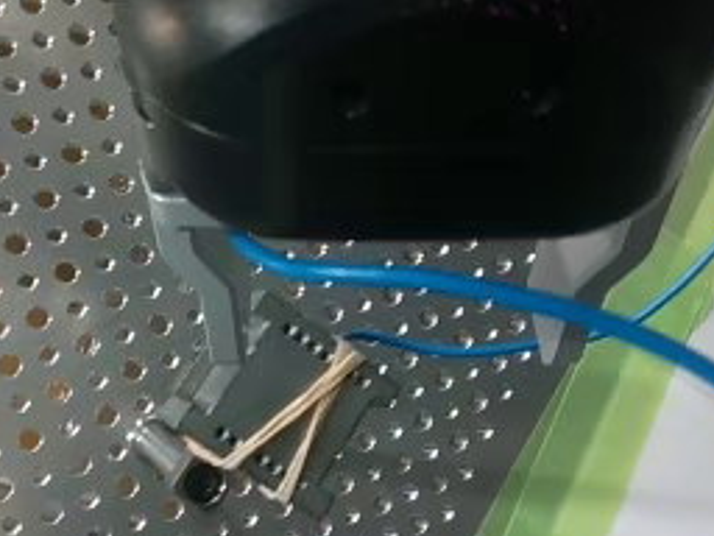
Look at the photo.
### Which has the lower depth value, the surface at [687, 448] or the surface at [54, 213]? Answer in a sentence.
It looks like the surface at [54, 213] is nearer.

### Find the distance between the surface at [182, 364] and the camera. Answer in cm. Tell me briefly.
Somewhere near 32.9 centimetres.

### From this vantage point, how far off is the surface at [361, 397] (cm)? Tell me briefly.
35.4 centimetres or so.

